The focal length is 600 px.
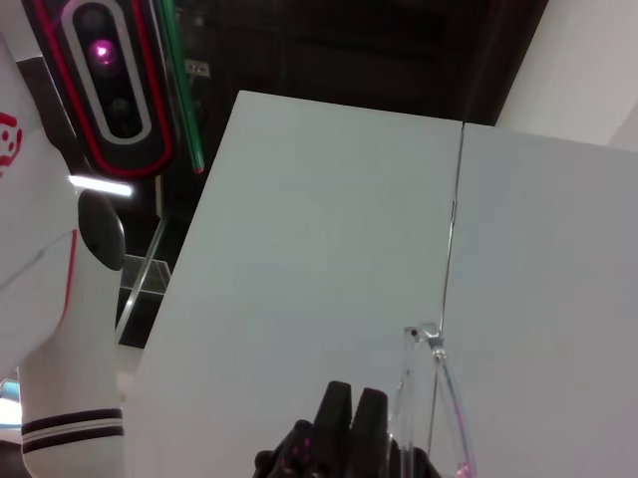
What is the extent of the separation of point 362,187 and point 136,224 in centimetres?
355.2

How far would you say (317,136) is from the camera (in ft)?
3.126

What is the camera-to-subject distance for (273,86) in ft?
10.695

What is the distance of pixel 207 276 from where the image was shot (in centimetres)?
81.9

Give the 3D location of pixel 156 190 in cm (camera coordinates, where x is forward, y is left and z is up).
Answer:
(386.8, 108.3, 31.9)

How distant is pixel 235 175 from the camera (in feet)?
2.975

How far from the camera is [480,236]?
0.884 meters

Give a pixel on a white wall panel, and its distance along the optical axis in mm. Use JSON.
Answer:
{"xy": [329, 259], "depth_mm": 846}

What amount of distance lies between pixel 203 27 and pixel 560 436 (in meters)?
2.743

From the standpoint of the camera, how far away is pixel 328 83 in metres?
3.178

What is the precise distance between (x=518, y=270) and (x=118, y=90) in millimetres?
701

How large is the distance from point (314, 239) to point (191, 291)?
185 mm

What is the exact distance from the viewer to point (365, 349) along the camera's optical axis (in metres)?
0.786

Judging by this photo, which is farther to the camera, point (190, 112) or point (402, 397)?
point (190, 112)

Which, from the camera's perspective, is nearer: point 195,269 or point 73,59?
point 73,59

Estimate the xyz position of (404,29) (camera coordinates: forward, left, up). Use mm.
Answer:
(2811, -364, 979)

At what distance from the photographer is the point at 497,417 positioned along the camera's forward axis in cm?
75.9

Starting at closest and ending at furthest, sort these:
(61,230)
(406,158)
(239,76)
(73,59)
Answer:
(73,59) → (61,230) → (406,158) → (239,76)
